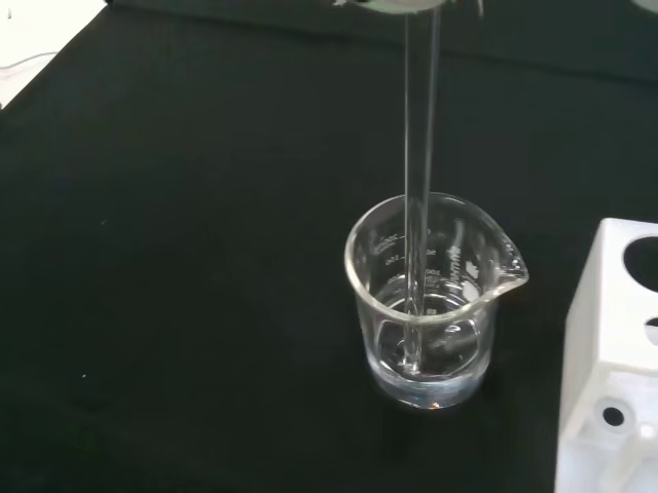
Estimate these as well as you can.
**Question:** What's the camera depth reading for the white test tube rack? Reply in plain English.
**Answer:** From the viewpoint of this photo, the white test tube rack is 23.9 centimeters away.

